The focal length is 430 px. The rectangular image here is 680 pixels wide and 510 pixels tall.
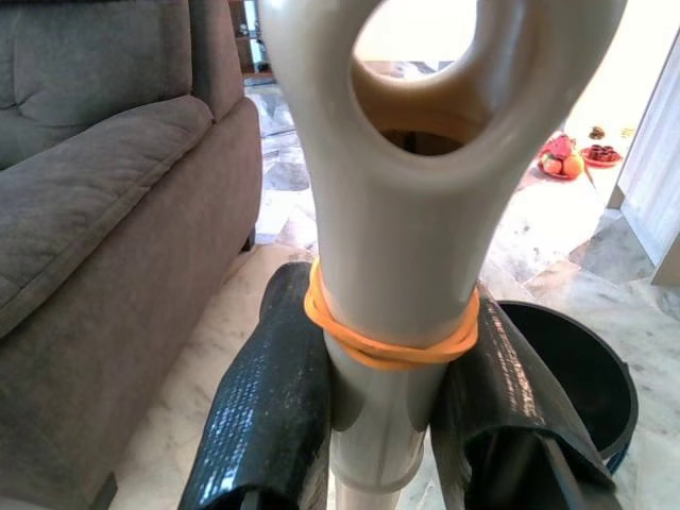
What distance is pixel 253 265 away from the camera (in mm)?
1356

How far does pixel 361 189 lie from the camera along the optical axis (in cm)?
6.2

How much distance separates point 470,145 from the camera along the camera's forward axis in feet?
0.21

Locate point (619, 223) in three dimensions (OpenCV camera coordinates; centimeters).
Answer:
(90.7, -9.5, 142.7)

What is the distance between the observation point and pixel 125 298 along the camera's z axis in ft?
2.28

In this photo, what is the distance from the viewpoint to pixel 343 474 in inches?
3.64

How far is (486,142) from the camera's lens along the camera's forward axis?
0.206ft

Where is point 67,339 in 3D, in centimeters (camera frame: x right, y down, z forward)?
(-36.8, 11.6, 57.8)

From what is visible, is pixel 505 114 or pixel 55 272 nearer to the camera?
pixel 505 114

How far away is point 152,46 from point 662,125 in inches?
52.00

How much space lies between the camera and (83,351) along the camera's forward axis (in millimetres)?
610

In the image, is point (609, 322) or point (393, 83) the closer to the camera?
point (393, 83)

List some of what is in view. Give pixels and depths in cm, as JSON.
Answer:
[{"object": "broom handle", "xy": [398, 243], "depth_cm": 6.7}]

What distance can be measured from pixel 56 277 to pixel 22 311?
0.06m

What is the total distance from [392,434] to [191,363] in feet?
3.54

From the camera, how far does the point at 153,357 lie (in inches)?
31.66

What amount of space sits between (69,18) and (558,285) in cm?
131.6

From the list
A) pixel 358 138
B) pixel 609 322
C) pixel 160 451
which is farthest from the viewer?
pixel 609 322
